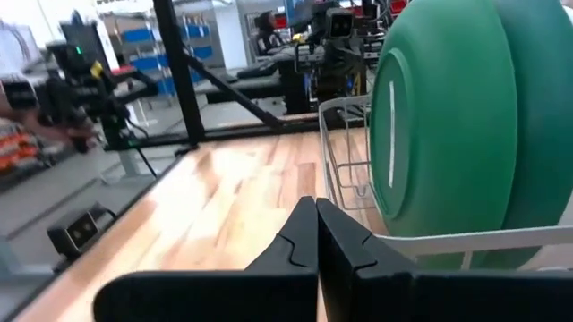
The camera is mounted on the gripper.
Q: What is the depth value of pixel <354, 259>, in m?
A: 0.063
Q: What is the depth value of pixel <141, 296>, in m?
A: 0.035
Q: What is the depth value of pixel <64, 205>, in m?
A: 2.400
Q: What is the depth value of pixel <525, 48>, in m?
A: 0.159
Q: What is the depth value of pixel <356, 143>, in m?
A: 0.617
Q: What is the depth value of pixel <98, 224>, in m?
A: 0.435
